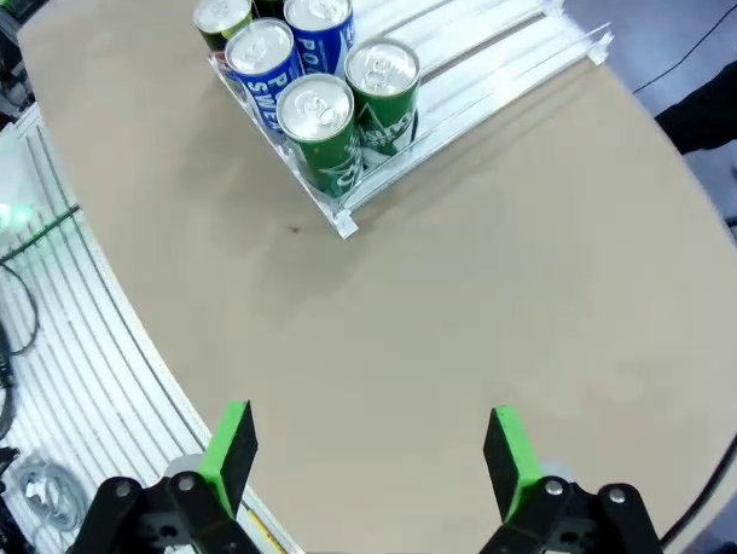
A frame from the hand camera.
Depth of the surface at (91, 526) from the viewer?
7.0 cm

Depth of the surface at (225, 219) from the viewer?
41.3 cm

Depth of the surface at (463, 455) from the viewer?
37.6 cm

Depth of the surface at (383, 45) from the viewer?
27.8 cm

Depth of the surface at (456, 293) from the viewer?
39.5 cm

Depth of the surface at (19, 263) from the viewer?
56.0 cm

